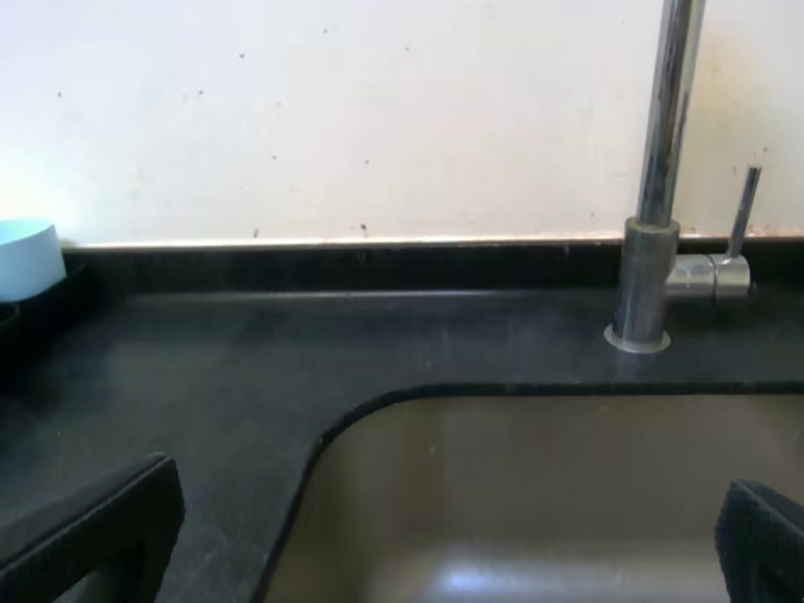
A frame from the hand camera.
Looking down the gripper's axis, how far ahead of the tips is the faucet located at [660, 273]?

Estimated 27.4 cm.

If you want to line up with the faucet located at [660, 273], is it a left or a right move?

Right, as far as I can tell.

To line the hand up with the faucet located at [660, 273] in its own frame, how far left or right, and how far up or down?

Move 14.0 cm to the right and 8.8 cm down.

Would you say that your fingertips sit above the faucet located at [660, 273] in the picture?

No.

